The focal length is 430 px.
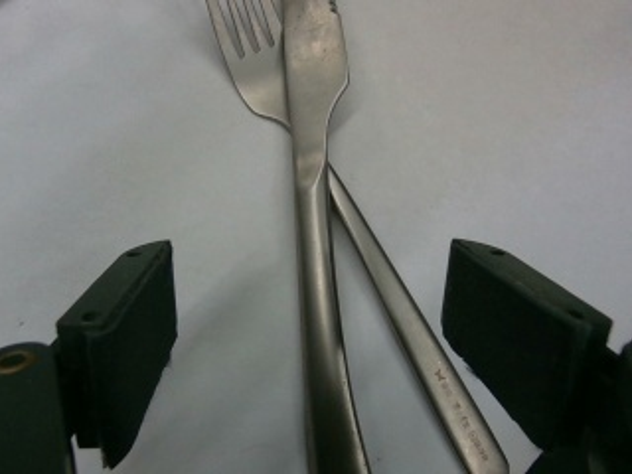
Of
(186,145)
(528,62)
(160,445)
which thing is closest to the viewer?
(160,445)

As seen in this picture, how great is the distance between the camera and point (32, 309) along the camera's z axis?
12.0 cm

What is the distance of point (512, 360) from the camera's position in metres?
0.08

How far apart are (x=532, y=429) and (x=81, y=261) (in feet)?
0.40

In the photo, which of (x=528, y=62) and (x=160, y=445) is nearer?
(x=160, y=445)

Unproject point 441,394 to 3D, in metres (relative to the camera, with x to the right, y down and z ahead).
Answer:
(0.038, 0.048, 0.136)

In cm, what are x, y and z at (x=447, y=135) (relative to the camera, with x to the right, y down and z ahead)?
(4.6, -3.6, 15.8)

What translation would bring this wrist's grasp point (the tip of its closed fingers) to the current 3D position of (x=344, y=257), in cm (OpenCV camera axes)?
(1.0, -0.1, 2.7)

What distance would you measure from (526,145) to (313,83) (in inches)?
3.19

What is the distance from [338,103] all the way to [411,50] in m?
0.04

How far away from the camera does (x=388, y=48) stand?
161 millimetres

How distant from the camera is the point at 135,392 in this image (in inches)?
2.83

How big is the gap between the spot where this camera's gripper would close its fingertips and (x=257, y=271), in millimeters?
28

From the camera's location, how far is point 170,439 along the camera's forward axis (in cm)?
12.0

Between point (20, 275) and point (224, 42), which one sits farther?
point (224, 42)

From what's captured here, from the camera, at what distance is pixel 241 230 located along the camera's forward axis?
0.449 ft

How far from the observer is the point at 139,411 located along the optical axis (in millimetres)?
74

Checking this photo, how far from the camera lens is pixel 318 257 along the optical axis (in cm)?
13.6

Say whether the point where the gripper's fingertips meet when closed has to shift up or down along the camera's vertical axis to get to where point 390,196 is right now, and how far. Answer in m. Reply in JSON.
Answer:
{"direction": "up", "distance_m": 0.021}

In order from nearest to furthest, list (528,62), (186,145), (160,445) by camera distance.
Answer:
1. (160,445)
2. (186,145)
3. (528,62)

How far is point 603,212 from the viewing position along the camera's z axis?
6.40 inches

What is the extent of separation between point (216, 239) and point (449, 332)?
7.4cm

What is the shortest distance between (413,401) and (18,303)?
0.12 m

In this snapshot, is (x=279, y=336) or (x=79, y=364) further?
(x=279, y=336)

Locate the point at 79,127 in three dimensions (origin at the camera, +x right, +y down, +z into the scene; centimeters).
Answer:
(-7.8, -3.6, 13.4)

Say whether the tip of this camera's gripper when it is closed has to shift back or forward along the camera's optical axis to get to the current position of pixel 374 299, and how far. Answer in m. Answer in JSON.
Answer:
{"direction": "forward", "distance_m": 0.026}

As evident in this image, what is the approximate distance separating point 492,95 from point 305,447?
0.455ft
